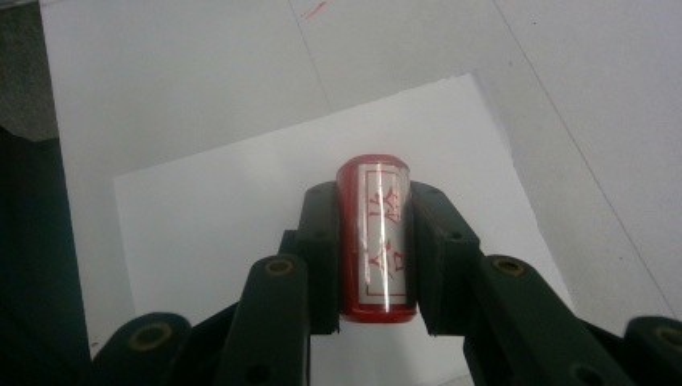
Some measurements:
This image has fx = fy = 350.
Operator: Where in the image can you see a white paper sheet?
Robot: [224, 185]
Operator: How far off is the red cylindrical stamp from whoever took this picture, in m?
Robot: 0.086 m
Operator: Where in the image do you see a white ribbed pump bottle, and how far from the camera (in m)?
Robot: not in the image
